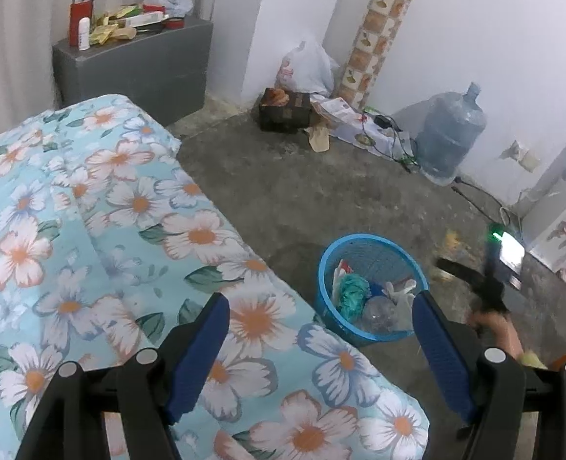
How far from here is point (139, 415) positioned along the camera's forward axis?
0.054 m

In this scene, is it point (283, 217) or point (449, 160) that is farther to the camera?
point (449, 160)

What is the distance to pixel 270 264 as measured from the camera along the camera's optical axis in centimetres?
82.3

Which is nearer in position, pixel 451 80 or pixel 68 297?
pixel 68 297

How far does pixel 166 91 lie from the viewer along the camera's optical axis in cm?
97.6

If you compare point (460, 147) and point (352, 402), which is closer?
point (352, 402)

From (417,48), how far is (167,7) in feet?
3.665

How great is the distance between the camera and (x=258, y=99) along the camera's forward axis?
4.288ft

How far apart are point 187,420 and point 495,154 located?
62.89 inches

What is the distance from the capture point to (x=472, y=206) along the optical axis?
120.4 cm

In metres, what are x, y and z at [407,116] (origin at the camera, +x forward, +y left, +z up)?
(1.368, -0.628, 0.584)

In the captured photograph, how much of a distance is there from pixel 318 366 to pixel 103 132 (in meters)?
0.350

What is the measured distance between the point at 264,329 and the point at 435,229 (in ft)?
3.370

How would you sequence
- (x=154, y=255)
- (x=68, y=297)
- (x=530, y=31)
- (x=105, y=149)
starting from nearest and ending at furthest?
(x=68, y=297), (x=154, y=255), (x=105, y=149), (x=530, y=31)

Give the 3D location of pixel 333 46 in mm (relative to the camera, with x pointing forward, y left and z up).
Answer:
(1377, -242, 982)

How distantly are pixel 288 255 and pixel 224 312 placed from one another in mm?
742

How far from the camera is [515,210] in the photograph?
4.115ft

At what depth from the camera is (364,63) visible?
3.822ft

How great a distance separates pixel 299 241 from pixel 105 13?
1055 mm

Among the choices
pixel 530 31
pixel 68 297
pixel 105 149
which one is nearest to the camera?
pixel 68 297

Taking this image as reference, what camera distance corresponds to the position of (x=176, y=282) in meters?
0.221

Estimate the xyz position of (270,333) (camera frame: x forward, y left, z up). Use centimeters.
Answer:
(21.1, 1.1, -7.6)

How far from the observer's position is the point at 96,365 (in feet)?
0.514
